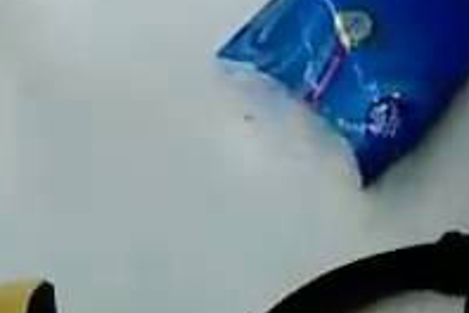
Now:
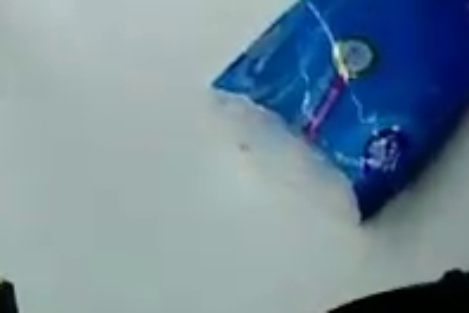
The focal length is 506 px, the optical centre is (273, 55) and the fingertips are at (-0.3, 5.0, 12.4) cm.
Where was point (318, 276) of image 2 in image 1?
[319, 238]
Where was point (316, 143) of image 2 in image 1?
[318, 110]
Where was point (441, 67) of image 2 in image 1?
[439, 37]
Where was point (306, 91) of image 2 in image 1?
[309, 60]
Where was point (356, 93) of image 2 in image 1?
[357, 62]
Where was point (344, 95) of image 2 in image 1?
[345, 64]
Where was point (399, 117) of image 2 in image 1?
[399, 84]
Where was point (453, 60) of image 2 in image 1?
[451, 30]
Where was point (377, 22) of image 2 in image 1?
out of view
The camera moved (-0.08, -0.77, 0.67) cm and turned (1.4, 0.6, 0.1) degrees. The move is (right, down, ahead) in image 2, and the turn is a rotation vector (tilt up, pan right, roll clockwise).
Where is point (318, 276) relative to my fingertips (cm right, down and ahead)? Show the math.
In image 1: (319, 238)
Lens distortion: too large to triangulate
Depth ≈ 18.4 cm
Right of the camera ≈ 1.8 cm
Down from the camera ≈ 8.6 cm
From the fingertips = (right, down, depth) − fingertips = (1.8, 8.6, 18.4) − (-0.3, 5.0, 12.4) = (2.1, 3.6, 6.0) cm
Between the fingers? no
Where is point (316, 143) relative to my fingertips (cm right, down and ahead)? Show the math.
In image 1: (318, 110)
Lens distortion: small
With the camera's turn undone = (318, 110) rotated by (-1.4, -0.6, -0.1) degrees = (313, 122)
Disparity in y = 122 − 143 = -21 px
Pixels from centre = 122 − 55 = 67 px
Depth = (focal length × move down − pixels from centre × move ahead) / disparity = (506 × (-0.77) − 67 × 0.67) / (-21) = (-389.62 − 44.89) / (-21) = -434.51 / (-21) = 20.7 cm
Right of the camera = (x − centre x) × depth / focal length = (316 − 273) × 20.7 / 506 = 1.8 cm
Down from the camera = (y − centre y) × depth / focal length = (143 − 55) × 20.7 / 506 = 3.6 cm
From the fingertips = (right, down, depth) − fingertips = (1.8, 3.6, 20.7) − (-0.3, 5.0, 12.4) = (2.1, -1.4, 8.3) cm
Between the fingers? no
